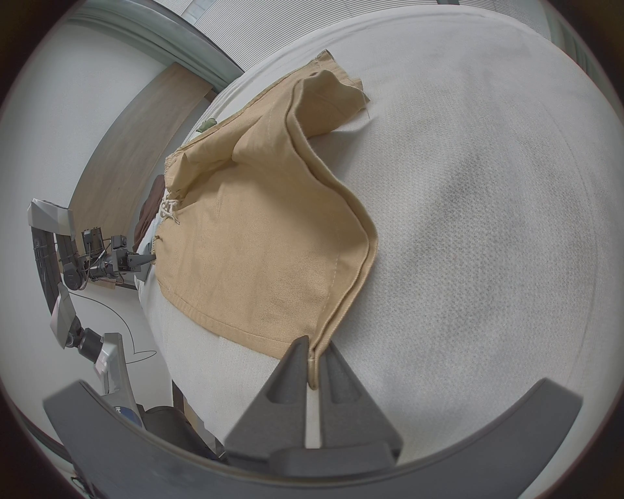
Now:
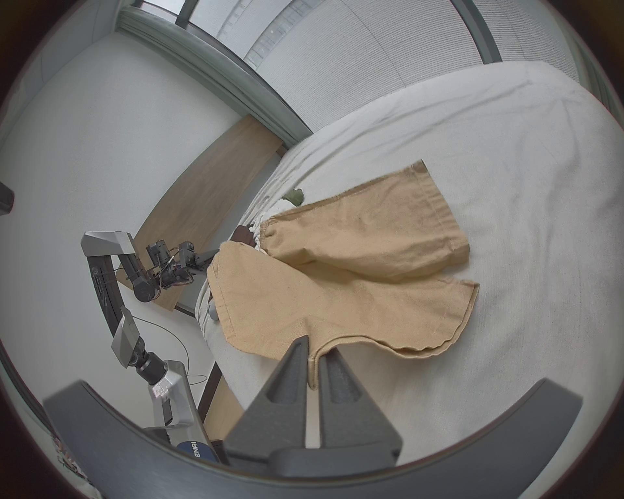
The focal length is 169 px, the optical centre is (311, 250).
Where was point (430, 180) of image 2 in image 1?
[334, 64]
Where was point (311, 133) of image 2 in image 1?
[243, 72]
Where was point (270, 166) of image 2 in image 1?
[198, 113]
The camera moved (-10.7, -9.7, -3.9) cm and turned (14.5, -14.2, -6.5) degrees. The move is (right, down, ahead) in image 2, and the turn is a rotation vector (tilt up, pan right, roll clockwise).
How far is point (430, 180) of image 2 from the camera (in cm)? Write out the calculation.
In image 1: (334, 64)
Lens distortion: too large to triangulate
Depth ≈ 25.5 cm
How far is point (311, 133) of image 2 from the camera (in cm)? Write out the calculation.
In image 1: (243, 72)
Lens distortion: too large to triangulate
Depth ≈ 117.5 cm
